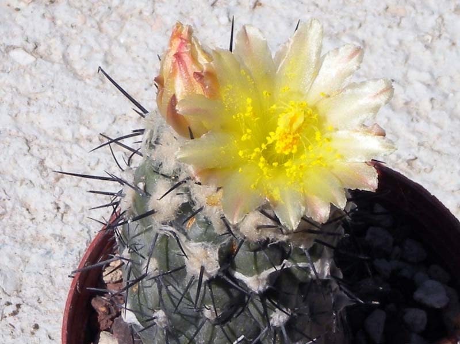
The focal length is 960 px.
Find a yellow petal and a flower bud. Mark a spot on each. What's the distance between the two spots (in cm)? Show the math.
Yellow petal: pixel (300, 58), depth ≈ 17.8 cm
Flower bud: pixel (183, 80), depth ≈ 16.7 cm
Gap in the image plane ≈ 2.2 cm
Depth gap = 17.8 - 16.7 = 1.1 cm
Straight-line distance = sqrt(gap in the image plane^2 + depth gap^2) = sqrt(2.2^2 + 1.1^2) = 2.5 cm
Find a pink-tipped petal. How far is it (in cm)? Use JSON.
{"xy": [355, 103], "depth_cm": 17.6}
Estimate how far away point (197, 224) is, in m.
0.180
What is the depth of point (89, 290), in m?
0.256
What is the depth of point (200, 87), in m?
0.168
